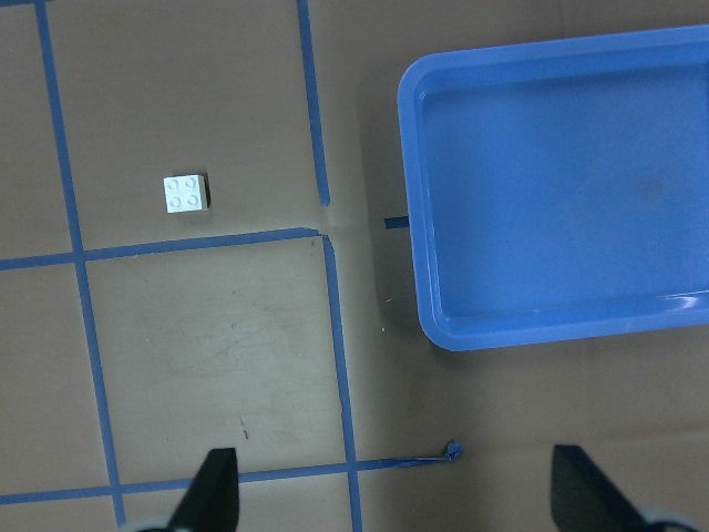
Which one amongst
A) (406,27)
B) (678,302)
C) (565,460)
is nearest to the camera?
(565,460)

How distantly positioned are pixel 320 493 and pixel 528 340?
10.37 inches

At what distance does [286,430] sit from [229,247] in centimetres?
19.3

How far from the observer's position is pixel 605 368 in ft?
1.712

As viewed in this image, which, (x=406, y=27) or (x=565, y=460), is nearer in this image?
(x=565, y=460)

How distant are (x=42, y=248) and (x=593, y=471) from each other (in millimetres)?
519

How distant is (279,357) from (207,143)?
21.4 cm

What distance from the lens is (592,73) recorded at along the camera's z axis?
0.465 meters

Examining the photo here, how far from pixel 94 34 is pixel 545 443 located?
57.6 cm

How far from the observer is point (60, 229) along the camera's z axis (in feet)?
1.600

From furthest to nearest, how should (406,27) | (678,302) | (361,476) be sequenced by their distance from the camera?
(361,476) > (678,302) > (406,27)

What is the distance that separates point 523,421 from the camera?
52.7 cm

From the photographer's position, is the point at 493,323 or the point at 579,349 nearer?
the point at 493,323

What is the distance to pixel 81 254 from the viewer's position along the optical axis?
49.3cm

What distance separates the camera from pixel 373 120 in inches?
18.57

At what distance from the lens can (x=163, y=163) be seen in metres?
0.478

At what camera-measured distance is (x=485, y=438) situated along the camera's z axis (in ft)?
1.726

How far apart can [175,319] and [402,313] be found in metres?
0.221

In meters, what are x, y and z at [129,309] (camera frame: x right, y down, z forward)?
(-0.227, 0.044, 0.502)

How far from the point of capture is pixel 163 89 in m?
0.465

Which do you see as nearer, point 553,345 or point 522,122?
point 522,122

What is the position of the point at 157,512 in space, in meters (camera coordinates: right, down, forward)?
(-0.213, 0.257, 0.534)

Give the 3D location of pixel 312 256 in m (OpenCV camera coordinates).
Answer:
(-0.048, -0.007, 0.493)
